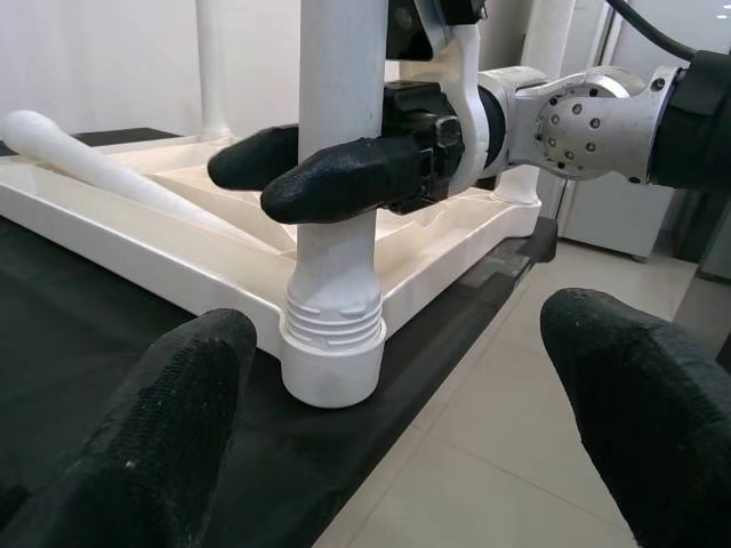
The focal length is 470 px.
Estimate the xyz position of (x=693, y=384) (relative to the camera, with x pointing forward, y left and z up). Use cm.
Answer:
(6.3, -4.4, -1.5)

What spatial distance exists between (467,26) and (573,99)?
0.261 feet

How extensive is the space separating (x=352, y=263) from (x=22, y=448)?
0.17m

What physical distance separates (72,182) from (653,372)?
1.553ft

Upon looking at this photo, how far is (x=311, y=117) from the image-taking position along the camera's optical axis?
0.19 m

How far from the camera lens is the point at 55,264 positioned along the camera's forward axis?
36.8 centimetres

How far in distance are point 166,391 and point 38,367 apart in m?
0.25

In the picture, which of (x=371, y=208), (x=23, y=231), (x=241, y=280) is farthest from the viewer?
(x=23, y=231)

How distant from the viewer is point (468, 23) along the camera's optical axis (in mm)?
194

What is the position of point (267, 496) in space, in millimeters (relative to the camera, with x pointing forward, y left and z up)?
(206, 44, -99)

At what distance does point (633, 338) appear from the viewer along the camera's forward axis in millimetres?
73

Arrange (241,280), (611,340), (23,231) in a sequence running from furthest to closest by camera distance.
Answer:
(23,231) > (241,280) > (611,340)

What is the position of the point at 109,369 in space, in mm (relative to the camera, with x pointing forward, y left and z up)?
(267, 149, -56)

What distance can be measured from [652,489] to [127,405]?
0.243 feet

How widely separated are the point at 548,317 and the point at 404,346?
0.22 m

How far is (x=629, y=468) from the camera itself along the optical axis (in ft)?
0.23

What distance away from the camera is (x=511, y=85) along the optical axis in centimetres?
26.0

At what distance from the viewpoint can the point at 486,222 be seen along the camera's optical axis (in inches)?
17.60

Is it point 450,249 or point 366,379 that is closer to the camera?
point 366,379

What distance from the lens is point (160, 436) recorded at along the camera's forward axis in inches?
2.43

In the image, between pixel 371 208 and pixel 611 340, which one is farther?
pixel 371 208

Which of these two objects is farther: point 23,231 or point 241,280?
point 23,231

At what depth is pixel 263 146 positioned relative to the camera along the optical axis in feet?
0.74
